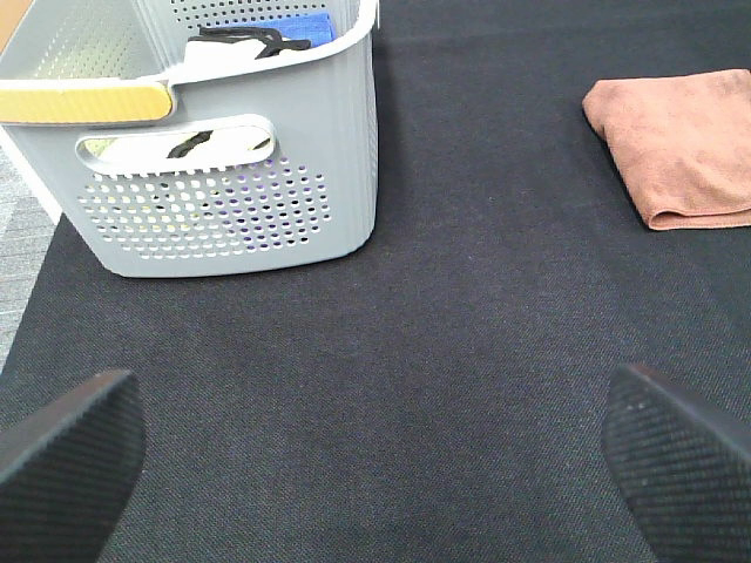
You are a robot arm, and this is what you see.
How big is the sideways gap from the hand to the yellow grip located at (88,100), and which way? For the yellow grip located at (88,100): 153 millimeters left.
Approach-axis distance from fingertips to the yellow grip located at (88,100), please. Still 230 millimeters.
